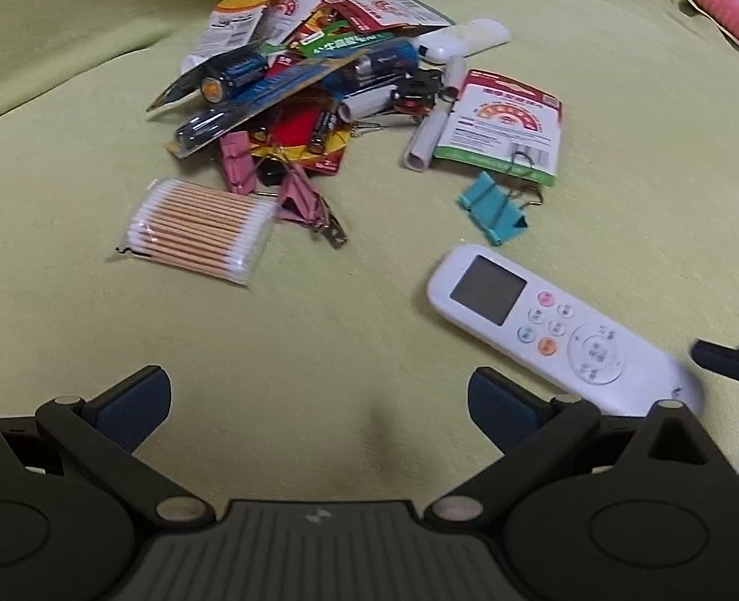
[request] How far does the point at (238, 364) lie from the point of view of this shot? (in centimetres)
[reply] 21.0 cm
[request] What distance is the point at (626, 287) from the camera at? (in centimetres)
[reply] 24.7 cm
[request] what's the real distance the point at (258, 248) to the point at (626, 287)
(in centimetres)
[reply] 21.2 cm
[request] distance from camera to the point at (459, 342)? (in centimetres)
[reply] 22.8 cm
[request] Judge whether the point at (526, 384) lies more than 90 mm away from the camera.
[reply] yep
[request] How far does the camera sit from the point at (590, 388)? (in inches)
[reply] 7.9 in
